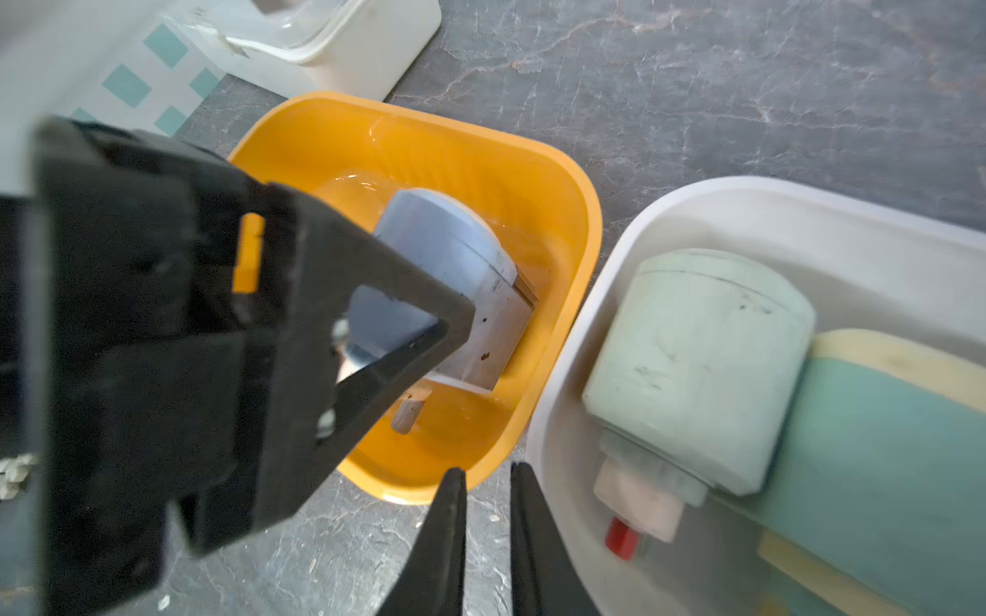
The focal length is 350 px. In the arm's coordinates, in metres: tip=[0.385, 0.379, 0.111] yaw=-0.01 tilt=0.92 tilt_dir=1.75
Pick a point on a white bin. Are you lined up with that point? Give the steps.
White bin: pixel (746, 186)
Spot straight below the gripper: (532, 482)
Error right in the picture ≈ 0.105 m
Error up in the picture ≈ 0.108 m
Picture right, in the arm's axes = (cos(yaw), sin(yaw)) = (cos(-0.01), sin(-0.01)) = (1.000, -0.010)
Picture up, in the arm's axes = (-sin(yaw), cos(yaw)) = (0.010, 1.000)
Move = error right × picture right + error up × picture up = 0.105 × (1.000, -0.010) + 0.108 × (0.010, 1.000) = (0.106, 0.107) m
Goal = tip + move = (0.385, 0.379) + (0.106, 0.107) = (0.491, 0.486) m
Distance to move = √(0.106² + 0.107²) = 0.151 m
Lined up (within 0.02 m)? 0.151 ≥ 0.02, so no
